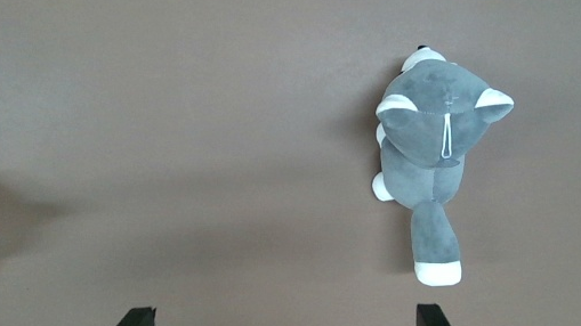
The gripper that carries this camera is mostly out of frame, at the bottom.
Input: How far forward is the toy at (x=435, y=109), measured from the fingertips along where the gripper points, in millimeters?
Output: 290 millimeters.
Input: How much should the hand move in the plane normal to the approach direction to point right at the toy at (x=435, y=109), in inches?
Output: Right: 5.3 inches and up: 2.7 inches.
